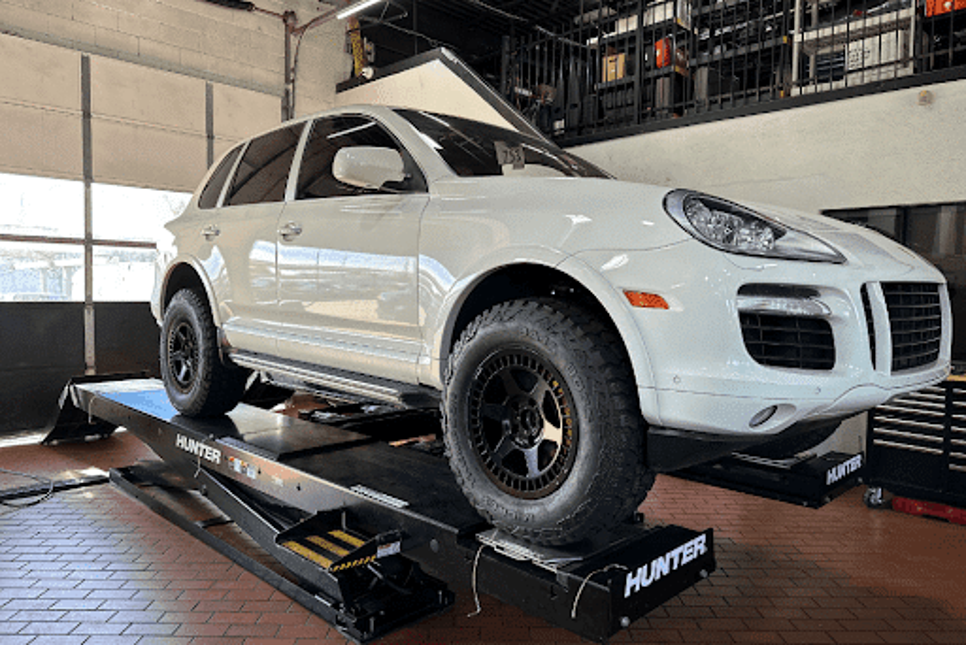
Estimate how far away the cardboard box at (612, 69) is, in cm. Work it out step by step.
Edges: (613, 53), (613, 81)
Physical span ≈ 27.9 cm
Apparent span = 81 - 53 = 28 px
Focal length ≈ 670 px
Depth = focal length × physical span / apparent span = 670 × 27.9 / 28 = 667.6 cm
